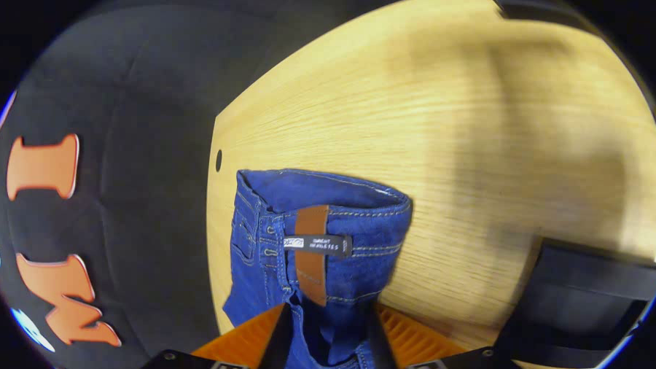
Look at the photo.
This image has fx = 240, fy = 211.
Operator: In three-dimensional space, how far apart are the point at (x=436, y=254) and the point at (x=201, y=201) in metres?
Robot: 0.631 metres
Operator: The point at (x=371, y=243) — depth in metres?
Robot: 0.127 metres
Operator: How far would I have to move to get from the point at (x=185, y=173) to the point at (x=135, y=228) in a straight line in metres?
Robot: 0.211 metres
Operator: Give an estimate of the distance between the point at (x=135, y=344) and the point at (x=141, y=189). Measure in metres.
Robot: 0.525 metres
Operator: I need to know: is the point at (x=185, y=173) over 0.8 metres from the camera? Return a boolean.
Robot: false
Operator: What's the range from the camera to the point at (x=201, y=201) in metres?
Robot: 0.600 metres
Operator: If I'm looking through this camera, how far away is the point at (x=141, y=189) in metres?
Robot: 0.459 metres
